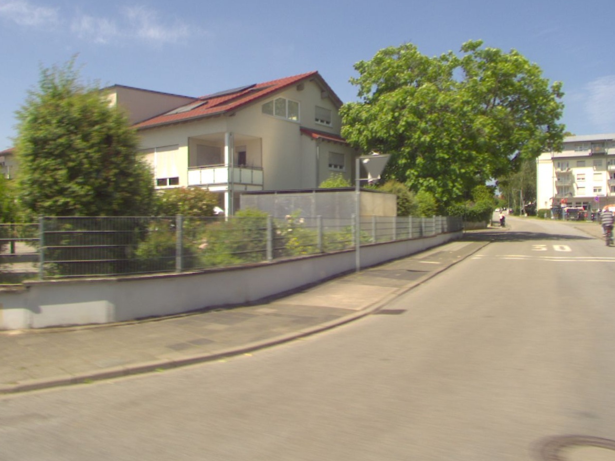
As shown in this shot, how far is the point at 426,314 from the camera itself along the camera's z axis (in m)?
8.52

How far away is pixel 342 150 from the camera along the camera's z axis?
33051 millimetres

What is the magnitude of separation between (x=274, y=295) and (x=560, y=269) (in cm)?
896

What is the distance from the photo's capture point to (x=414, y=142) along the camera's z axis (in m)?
29.1

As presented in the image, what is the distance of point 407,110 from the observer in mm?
28321

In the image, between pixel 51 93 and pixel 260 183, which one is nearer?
pixel 51 93

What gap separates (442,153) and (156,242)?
22.4 meters

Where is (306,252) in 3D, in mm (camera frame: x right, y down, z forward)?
(-33, 490, 12244)

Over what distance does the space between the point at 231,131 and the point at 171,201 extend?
49.6ft

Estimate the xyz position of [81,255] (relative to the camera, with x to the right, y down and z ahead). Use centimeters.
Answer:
(-342, 36, 766)

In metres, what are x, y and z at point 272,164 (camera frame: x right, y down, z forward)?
(-1.99, -3.58, 28.89)

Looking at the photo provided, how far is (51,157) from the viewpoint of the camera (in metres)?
7.25

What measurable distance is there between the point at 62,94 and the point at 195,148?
2082cm

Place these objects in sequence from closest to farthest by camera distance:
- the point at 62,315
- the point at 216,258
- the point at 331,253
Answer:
the point at 62,315 → the point at 216,258 → the point at 331,253

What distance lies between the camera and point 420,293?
1101cm

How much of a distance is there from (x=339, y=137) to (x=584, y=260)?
19.7m

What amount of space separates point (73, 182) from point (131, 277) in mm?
1578

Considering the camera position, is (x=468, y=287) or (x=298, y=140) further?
(x=298, y=140)

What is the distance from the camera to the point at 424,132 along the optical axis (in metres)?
32.1

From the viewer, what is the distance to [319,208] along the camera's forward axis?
19.4 meters

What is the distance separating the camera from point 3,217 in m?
7.39

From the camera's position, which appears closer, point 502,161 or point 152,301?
point 152,301

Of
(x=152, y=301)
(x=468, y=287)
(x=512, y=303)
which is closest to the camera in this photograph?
(x=152, y=301)
